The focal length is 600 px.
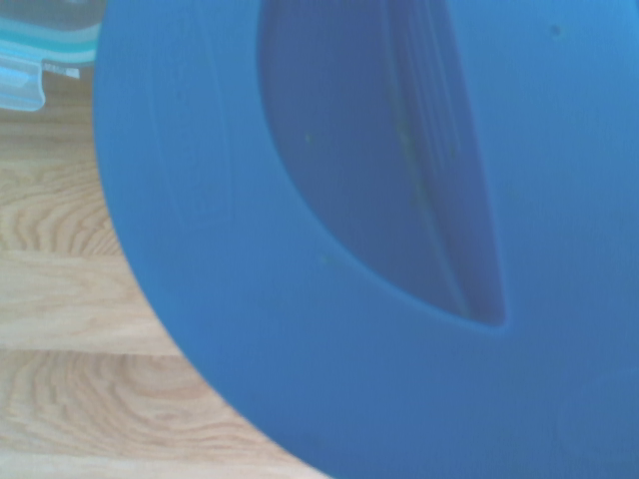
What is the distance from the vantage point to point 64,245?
1.068 ft

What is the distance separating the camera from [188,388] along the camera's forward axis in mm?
316

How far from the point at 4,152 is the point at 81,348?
0.116 meters

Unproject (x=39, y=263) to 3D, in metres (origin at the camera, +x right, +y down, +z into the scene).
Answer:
(-0.149, 0.016, 0.323)

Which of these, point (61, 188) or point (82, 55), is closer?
point (82, 55)

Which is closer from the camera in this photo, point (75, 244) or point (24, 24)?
point (24, 24)

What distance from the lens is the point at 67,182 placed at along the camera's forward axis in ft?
1.089

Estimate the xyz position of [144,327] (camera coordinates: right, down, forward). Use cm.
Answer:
(-9.3, 4.9, 32.0)

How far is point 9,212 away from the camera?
1.073 feet

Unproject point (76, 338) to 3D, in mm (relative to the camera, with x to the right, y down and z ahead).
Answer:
(-127, 55, 317)

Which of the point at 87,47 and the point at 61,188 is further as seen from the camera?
the point at 61,188

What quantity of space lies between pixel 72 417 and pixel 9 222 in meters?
0.109

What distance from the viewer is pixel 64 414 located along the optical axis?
310mm

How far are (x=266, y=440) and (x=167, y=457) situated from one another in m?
0.050

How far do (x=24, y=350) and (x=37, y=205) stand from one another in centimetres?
7.7

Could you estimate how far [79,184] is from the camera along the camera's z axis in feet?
1.090

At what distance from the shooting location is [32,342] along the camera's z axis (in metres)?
0.315

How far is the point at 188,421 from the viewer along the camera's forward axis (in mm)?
313

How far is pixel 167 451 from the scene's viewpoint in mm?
310

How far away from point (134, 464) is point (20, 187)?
0.159 meters

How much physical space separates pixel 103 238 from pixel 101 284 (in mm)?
25
